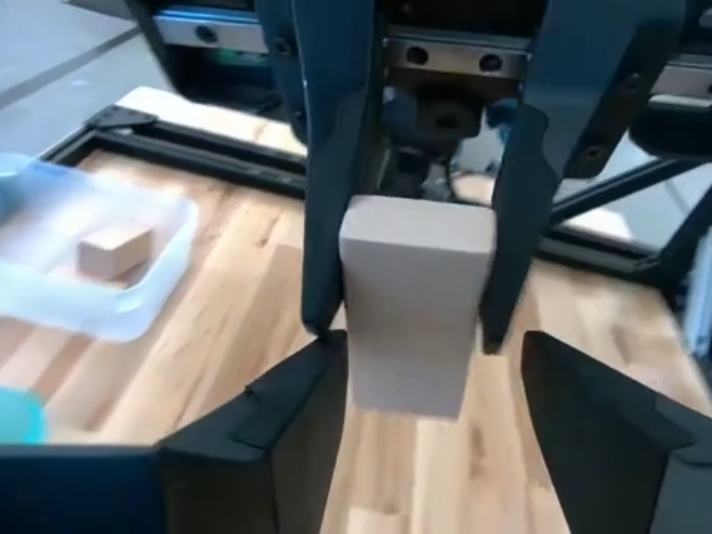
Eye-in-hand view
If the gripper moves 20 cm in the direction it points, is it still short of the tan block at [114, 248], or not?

yes

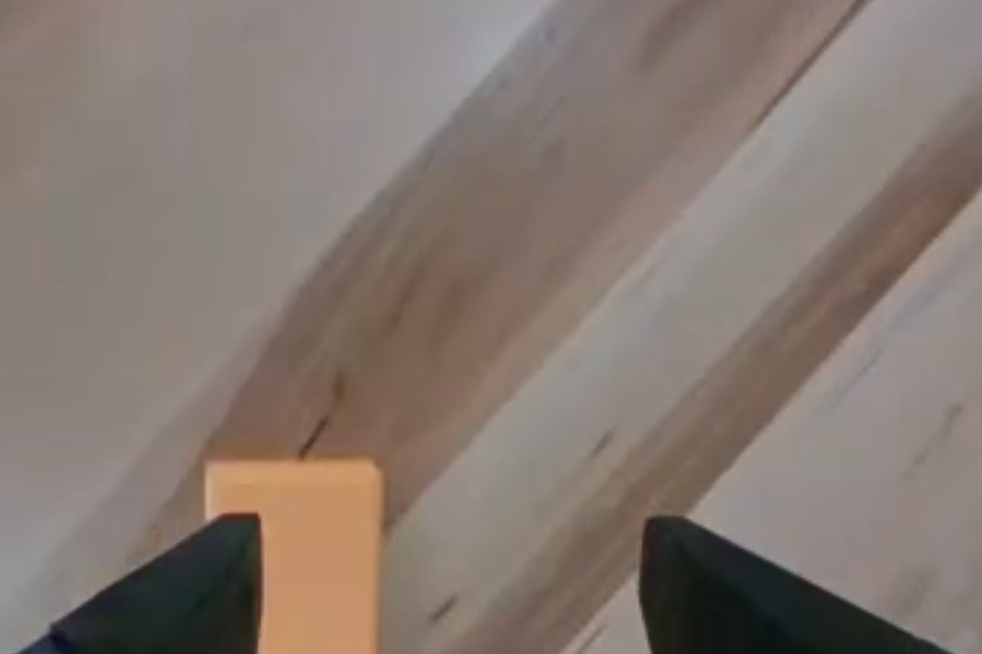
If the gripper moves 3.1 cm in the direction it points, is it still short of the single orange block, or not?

yes

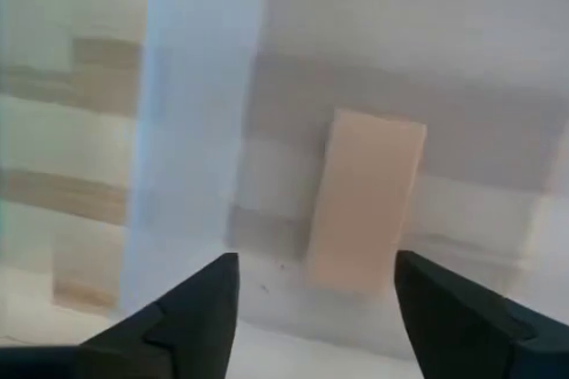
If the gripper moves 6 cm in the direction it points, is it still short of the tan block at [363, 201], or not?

no

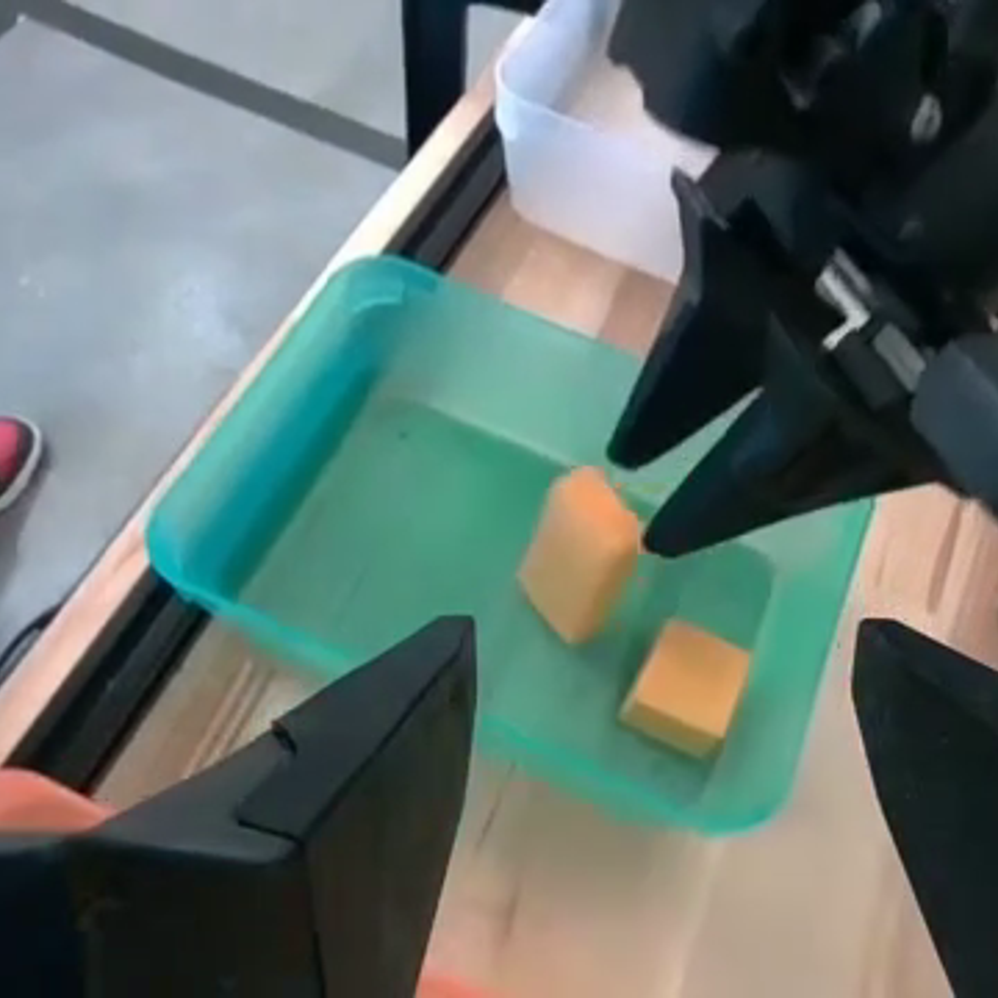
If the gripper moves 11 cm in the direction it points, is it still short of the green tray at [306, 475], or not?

yes

